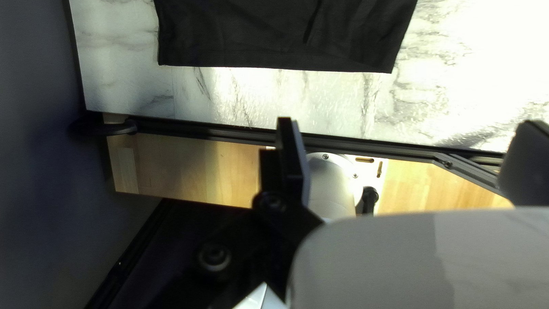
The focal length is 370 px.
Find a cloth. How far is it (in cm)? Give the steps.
Location: (295, 5)
Edge pixels: (155, 6), (414, 6)
Size in the image = 414 - 155 = 259 px
Physical size ≈ 34.7 cm
Distance = focal length · physical size / size in the image = 370 · 34.7 / 259 = 49.6 cm
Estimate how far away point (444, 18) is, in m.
0.46
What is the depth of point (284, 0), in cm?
49.1
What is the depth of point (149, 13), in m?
0.54
